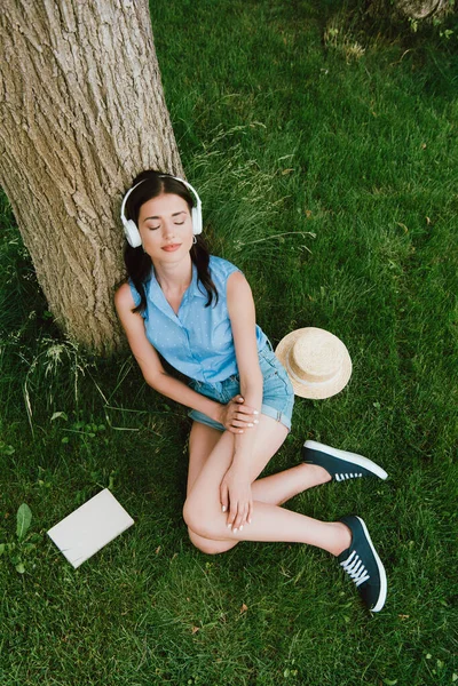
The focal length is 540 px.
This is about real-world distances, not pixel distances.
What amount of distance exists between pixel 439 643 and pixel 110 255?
2565 mm

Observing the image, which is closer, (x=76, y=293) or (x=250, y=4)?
(x=76, y=293)

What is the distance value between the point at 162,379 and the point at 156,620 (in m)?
1.21

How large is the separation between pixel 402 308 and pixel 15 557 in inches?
108

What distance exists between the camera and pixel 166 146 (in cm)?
278

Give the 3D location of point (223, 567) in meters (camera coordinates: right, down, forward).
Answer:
(-0.03, 1.19, 2.86)

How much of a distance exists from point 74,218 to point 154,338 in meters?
0.71

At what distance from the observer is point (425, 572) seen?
2.85 metres

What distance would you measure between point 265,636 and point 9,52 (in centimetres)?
283

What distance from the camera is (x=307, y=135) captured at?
4.26 m

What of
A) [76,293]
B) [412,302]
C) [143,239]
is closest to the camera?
[143,239]

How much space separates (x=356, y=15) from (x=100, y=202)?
352 centimetres

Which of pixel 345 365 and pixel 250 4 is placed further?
pixel 250 4

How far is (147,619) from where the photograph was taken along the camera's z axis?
8.87 ft

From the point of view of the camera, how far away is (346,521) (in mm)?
2969

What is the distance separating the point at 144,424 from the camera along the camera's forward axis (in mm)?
3230

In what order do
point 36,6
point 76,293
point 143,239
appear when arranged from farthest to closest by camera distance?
point 76,293
point 143,239
point 36,6

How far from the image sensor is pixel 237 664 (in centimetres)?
262

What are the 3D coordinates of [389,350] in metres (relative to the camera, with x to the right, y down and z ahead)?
(1.02, 0.05, 3.45)

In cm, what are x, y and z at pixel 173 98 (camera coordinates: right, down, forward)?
(-42, -186, 413)

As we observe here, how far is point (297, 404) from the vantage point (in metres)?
3.32

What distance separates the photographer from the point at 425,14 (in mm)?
4637
